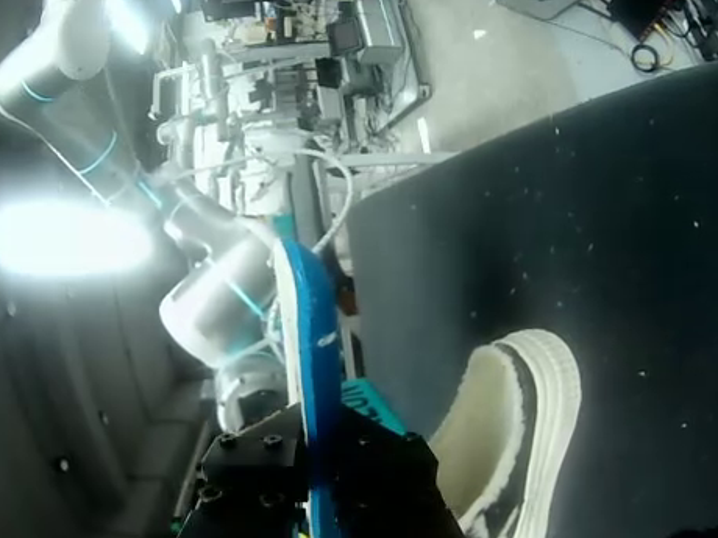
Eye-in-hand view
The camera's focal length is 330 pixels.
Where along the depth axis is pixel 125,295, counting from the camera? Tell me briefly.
Pixel 125,295 sits about 12.1 ft away.
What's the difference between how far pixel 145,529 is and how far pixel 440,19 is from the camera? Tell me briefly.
I'd say 3.2 ft.
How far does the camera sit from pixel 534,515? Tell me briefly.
0.6 ft or so.
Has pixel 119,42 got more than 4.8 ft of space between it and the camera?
yes
